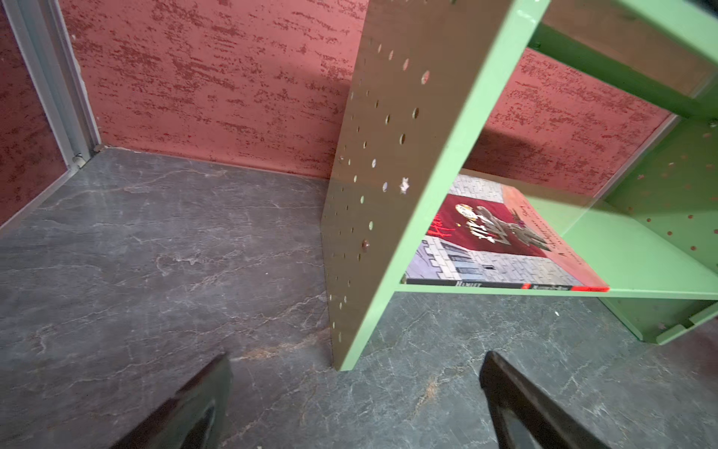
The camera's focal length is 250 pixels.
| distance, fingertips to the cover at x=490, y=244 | 6 in |
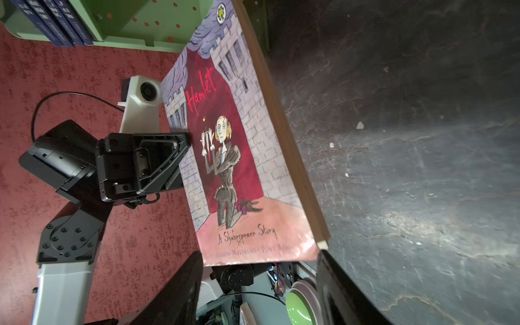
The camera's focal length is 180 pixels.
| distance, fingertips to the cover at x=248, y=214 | 2 in |
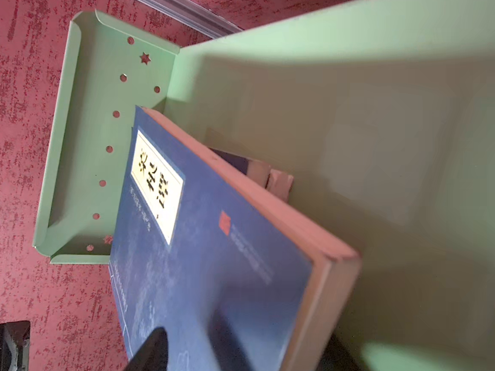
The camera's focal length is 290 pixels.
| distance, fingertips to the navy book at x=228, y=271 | 1 in |
